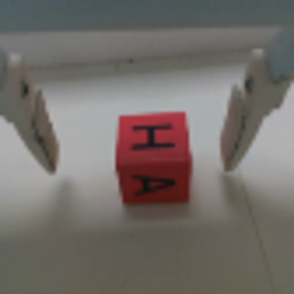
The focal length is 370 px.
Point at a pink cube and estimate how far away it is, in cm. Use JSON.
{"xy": [152, 159], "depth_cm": 16.1}
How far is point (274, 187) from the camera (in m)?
0.189
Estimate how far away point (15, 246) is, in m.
0.175
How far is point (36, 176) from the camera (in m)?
0.202
